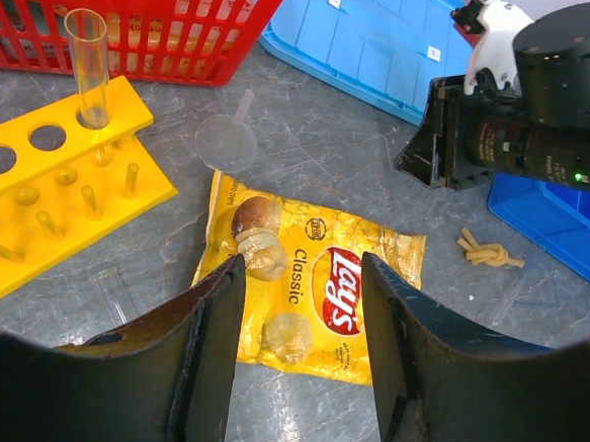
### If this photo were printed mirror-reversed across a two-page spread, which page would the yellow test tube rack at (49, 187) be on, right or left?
right

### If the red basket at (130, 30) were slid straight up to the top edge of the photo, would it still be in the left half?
yes

